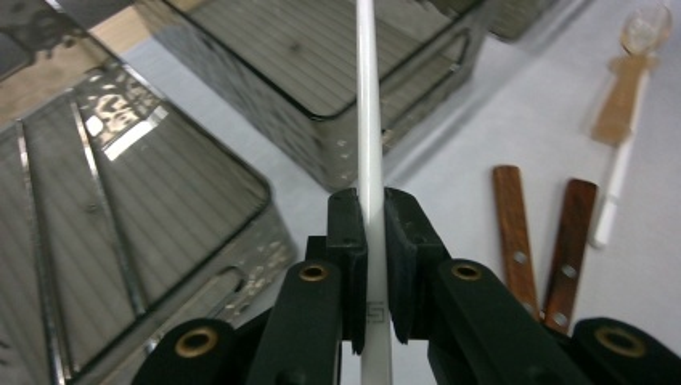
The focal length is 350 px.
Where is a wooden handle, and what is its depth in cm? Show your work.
Location: (516, 252)
Edge pixels: (502, 244), (527, 241)
Size in pixels = sqrt((527 - 502)^2 + (244 - 241)^2) = 25 px
Real size ≈ 1.4 cm
Distance = focal length * real size / size in pixels = 350 * 1.4 / 25 = 19.6 cm
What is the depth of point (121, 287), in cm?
20.6
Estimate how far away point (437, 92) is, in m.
0.231
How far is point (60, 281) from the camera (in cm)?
21.2
